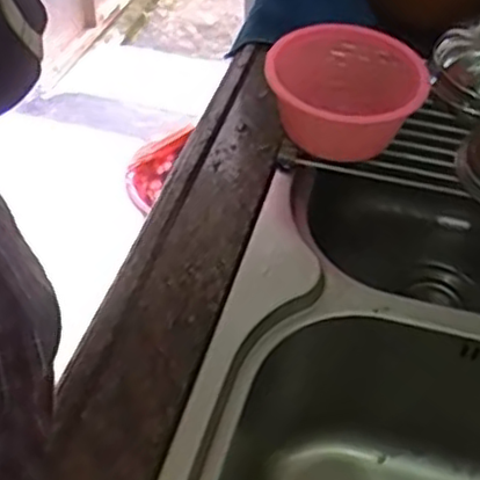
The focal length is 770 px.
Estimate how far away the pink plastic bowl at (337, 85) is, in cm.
73.0
